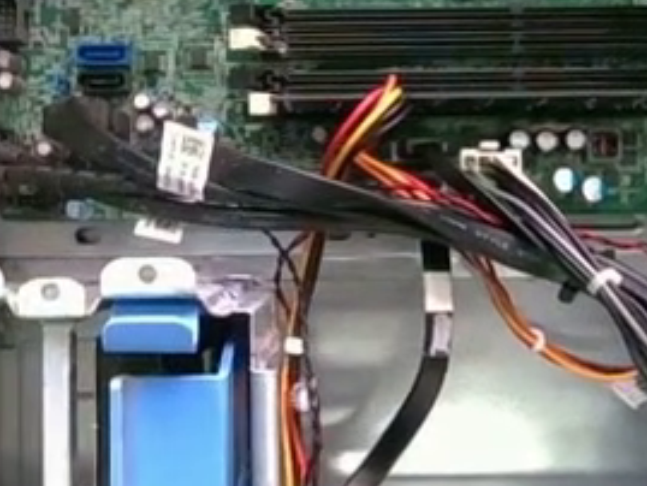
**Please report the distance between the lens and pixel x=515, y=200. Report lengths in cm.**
26.3 cm.

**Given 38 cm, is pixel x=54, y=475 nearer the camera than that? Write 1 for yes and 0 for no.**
1

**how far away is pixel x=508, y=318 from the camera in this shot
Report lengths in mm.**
301 mm.

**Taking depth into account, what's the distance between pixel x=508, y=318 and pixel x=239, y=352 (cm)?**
13.7 cm.

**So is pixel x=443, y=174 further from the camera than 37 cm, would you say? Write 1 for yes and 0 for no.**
0

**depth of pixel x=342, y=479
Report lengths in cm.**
33.0 cm.

